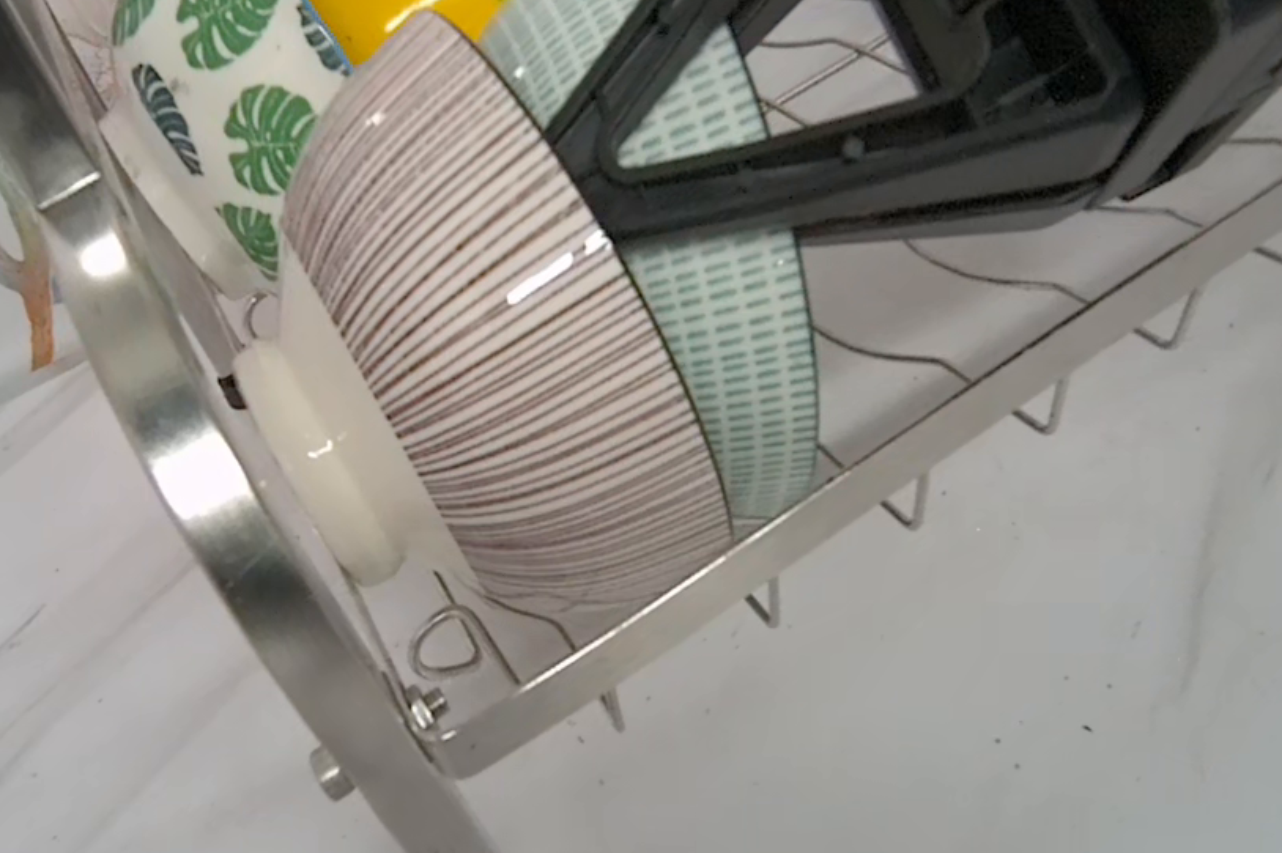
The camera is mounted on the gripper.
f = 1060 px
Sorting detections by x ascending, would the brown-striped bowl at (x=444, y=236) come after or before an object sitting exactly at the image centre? before
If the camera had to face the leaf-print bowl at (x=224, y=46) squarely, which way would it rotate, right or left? left
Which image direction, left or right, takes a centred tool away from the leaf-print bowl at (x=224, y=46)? right
